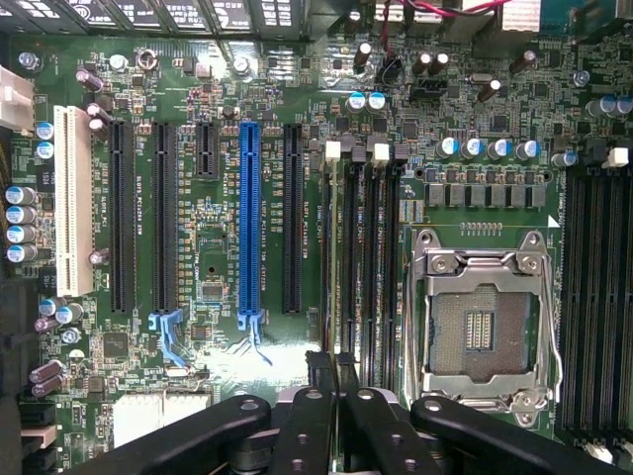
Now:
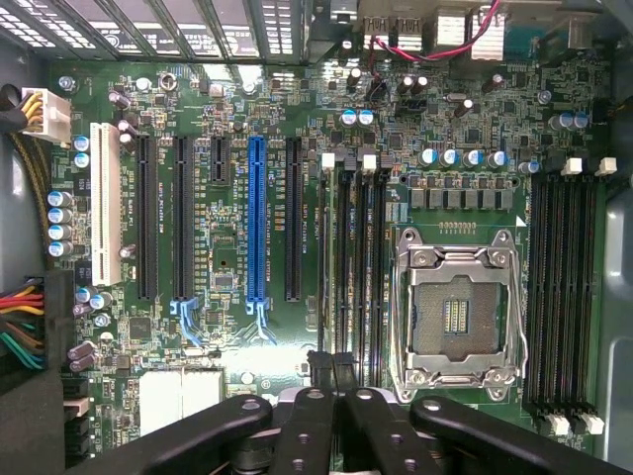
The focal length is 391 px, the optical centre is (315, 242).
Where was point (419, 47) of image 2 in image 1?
[439, 19]
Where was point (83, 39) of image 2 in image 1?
[45, 6]
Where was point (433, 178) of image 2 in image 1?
[454, 172]
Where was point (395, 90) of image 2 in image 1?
[409, 70]
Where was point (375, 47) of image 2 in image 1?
[388, 17]
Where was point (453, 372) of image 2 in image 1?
[476, 395]
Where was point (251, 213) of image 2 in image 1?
[244, 212]
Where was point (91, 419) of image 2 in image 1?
[59, 449]
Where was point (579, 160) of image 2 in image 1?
[624, 151]
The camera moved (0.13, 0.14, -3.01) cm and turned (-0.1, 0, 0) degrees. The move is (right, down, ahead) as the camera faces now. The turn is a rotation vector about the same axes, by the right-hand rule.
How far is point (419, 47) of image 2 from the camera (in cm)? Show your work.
Match in image 1: (439, 19)
Lens distortion: small
With the camera's turn undone = (439, 19) rotated by (0.1, 0, 0) degrees = (439, 18)
Shift in y = 18 - 47 = -29 px
Pixels from centre = 18 - 242 = -224 px
Depth = (focal length * move down - pixels from centre * move ahead) / shift = (391 * 0.14 - (-224) * (-3.01)) / (-29) = (54.74 - 674.24) / (-29) = -619.5 / (-29) = 21.4 cm
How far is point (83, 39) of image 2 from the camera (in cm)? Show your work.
Match in image 1: (45, 6)
Lens distortion: small
With the camera's turn undone = (45, 6) rotated by (0.1, 0, 0) degrees = (45, 5)
Shift in x = 45 - 83 = -38 px
Pixels from centre = 45 - 315 = -270 px
Depth = (focal length * move right - pixels from centre * move ahead) / shift = (391 * 0.13 - (-270) * (-3.01)) / (-38) = (50.83 - 812.7) / (-38) = -761.87 / (-38) = 20.0 cm
